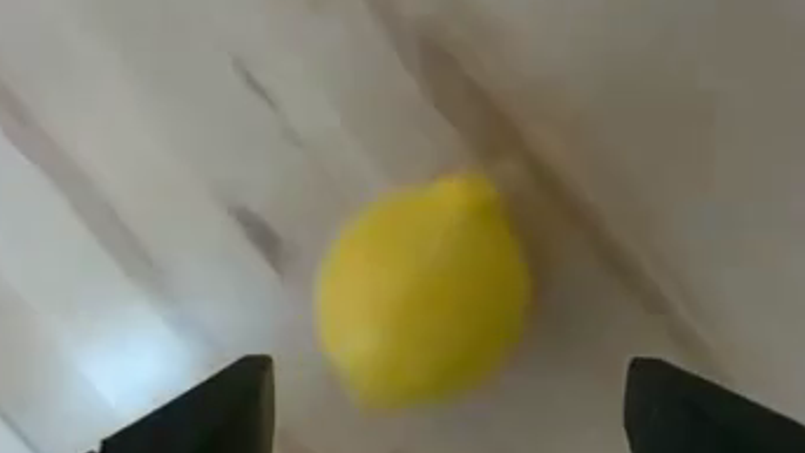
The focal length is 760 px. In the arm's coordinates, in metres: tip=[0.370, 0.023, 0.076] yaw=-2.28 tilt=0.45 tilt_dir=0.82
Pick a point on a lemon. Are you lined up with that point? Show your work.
Lemon: at (425, 287)
Spot straight below the gripper: (569, 246)
Gap right in the image ≈ -0.022 m
Gap up in the image ≈ -0.002 m
Image right, in the arm's axes = (cos(yaw), sin(yaw)) = (cos(-2.28), sin(-2.28)) = (-0.651, -0.759)
Image up, in the arm's axes = (-sin(yaw), cos(yaw)) = (0.759, -0.651)
Move = gap right × image right + gap up × image up = -0.022 × (-0.651, -0.759) + (-0.002) × (0.759, -0.651) = (0.013, 0.018) m
Target = tip + move = (0.370, 0.023) + (0.013, 0.018) = (0.383, 0.041) m
Length of the move = √(0.013² + 0.018²) = 0.022 m
Lined up (within 0.02 m)? 0.022 ≥ 0.02, so no
